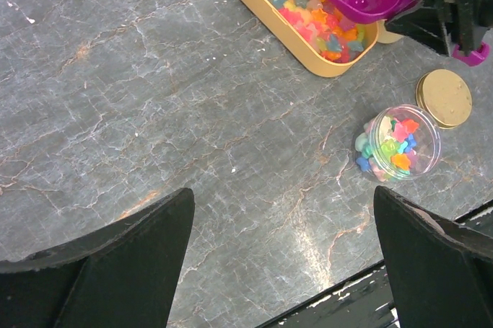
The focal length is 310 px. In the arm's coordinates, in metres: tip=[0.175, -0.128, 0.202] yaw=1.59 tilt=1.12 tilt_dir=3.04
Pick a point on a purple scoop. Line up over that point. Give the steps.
Purple scoop: pixel (372, 1)
Spot straight below the gripper: (239, 211)
Gap right in the image ≈ 0.131 m
Gap up in the image ≈ 0.226 m
Image right, in the arm's axes = (cos(yaw), sin(yaw)) = (cos(1.59), sin(1.59)) = (-0.019, 1.000)
Image up, in the arm's axes = (-sin(yaw), cos(yaw)) = (-1.000, -0.019)
Move = gap right × image right + gap up × image up = 0.131 × (-0.019, 1.000) + 0.226 × (-1.000, -0.019) = (-0.228, 0.127) m
Goal = tip + move = (0.175, -0.128) + (-0.228, 0.127) = (-0.053, -0.001) m
Length of the move = √((-0.228)² + 0.127²) = 0.261 m
Lined up before the move (within 0.02 m)? 0.261 ≥ 0.02, so no
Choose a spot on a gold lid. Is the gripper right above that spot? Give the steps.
Gold lid: pixel (442, 89)
Spot straight below the gripper: (239, 211)
Gap right in the image ≈ 0.269 m
Gap up in the image ≈ 0.165 m
Image right, in the arm's axes = (cos(yaw), sin(yaw)) = (cos(1.59), sin(1.59)) = (-0.019, 1.000)
Image up, in the arm's axes = (-sin(yaw), cos(yaw)) = (-1.000, -0.019)
Move = gap right × image right + gap up × image up = 0.269 × (-0.019, 1.000) + 0.165 × (-1.000, -0.019) = (-0.170, 0.266) m
Goal = tip + move = (0.175, -0.128) + (-0.170, 0.266) = (0.005, 0.138) m
Length of the move = √((-0.170)² + 0.266²) = 0.316 m
Lined up (within 0.02 m)? 0.316 ≥ 0.02, so no
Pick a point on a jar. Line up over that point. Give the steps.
Jar: pixel (397, 145)
Spot straight below the gripper: (239, 211)
Gap right in the image ≈ 0.169 m
Gap up in the image ≈ 0.072 m
Image right, in the arm's axes = (cos(yaw), sin(yaw)) = (cos(1.59), sin(1.59)) = (-0.019, 1.000)
Image up, in the arm's axes = (-sin(yaw), cos(yaw)) = (-1.000, -0.019)
Move = gap right × image right + gap up × image up = 0.169 × (-0.019, 1.000) + 0.072 × (-1.000, -0.019) = (-0.075, 0.168) m
Goal = tip + move = (0.175, -0.128) + (-0.075, 0.168) = (0.100, 0.040) m
Length of the move = √((-0.075)² + 0.168²) = 0.184 m
Lined up before the move (within 0.02 m)? 0.184 ≥ 0.02, so no
